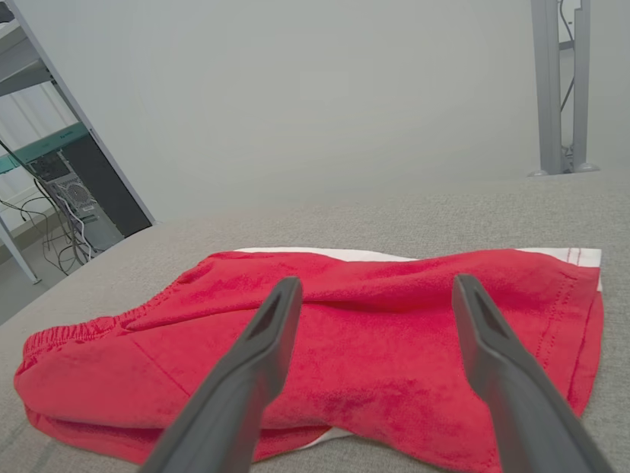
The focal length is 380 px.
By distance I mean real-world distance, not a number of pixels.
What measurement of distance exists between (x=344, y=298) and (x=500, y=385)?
0.150m

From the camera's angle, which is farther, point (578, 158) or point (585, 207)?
point (578, 158)

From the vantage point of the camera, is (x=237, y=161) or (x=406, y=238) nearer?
(x=406, y=238)

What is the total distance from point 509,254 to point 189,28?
739 millimetres

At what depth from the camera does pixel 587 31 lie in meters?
0.473

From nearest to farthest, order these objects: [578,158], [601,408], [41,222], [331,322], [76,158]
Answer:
[601,408], [331,322], [578,158], [76,158], [41,222]

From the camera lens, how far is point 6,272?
2.083 m

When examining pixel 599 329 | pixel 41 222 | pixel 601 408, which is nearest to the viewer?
pixel 601 408

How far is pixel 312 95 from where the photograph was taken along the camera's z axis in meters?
0.697

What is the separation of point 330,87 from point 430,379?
1.979ft

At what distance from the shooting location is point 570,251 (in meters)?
0.191

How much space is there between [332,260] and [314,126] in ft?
1.686

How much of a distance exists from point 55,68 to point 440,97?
33.38 inches

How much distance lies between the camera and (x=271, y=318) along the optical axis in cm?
9.2

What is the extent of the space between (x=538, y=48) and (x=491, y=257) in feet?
1.573

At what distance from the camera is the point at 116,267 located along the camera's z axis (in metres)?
0.516

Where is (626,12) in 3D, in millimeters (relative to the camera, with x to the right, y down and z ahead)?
(409, -299, 440)

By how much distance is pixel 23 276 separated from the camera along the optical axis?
1958mm

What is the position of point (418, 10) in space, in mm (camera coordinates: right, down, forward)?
(153, -338, 553)

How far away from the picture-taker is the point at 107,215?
1.617m

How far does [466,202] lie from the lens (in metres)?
0.336

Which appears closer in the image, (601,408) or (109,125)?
(601,408)

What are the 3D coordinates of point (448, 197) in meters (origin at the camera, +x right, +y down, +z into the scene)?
(0.131, -0.039, 0.356)
